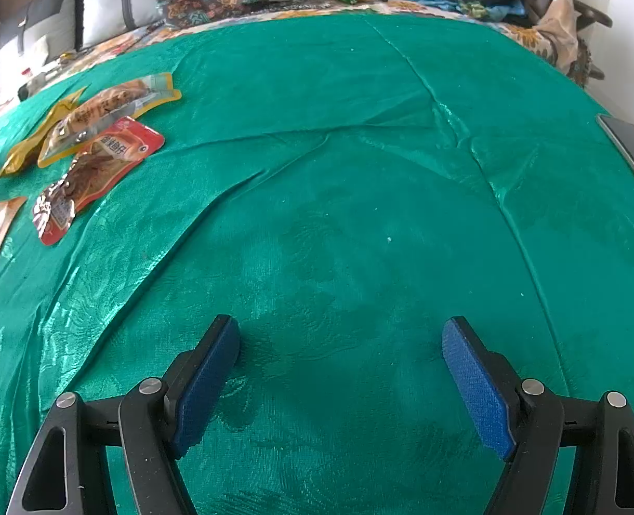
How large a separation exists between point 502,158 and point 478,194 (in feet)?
0.147

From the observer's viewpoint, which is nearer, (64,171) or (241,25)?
(64,171)

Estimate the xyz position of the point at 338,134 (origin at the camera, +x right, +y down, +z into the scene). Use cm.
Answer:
(1.3, -7.8, 19.2)

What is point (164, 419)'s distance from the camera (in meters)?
0.066

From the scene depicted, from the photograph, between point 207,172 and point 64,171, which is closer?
point 207,172

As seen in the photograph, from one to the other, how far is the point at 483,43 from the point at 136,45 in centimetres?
87.0

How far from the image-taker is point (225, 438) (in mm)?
100

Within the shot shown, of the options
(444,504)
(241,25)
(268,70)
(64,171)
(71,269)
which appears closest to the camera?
(444,504)

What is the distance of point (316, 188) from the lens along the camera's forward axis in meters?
0.165

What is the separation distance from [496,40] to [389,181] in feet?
1.266

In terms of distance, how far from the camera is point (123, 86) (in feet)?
0.760

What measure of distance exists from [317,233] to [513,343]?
100mm

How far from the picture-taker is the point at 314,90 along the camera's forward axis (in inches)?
9.09

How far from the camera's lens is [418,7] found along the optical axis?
2.350 ft

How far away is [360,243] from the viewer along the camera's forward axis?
14.4 cm

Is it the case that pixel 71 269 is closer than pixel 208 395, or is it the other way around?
pixel 208 395

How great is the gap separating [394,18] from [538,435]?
0.525 meters

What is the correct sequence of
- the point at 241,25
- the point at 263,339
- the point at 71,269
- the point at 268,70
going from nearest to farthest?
the point at 263,339, the point at 71,269, the point at 268,70, the point at 241,25

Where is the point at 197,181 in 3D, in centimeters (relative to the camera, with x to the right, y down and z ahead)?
(-7.1, -4.3, 17.5)

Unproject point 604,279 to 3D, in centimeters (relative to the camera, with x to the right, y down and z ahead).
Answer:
(15.3, 1.5, 12.0)

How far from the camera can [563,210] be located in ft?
0.483

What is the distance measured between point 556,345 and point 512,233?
6.2 centimetres

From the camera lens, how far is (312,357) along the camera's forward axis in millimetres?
117
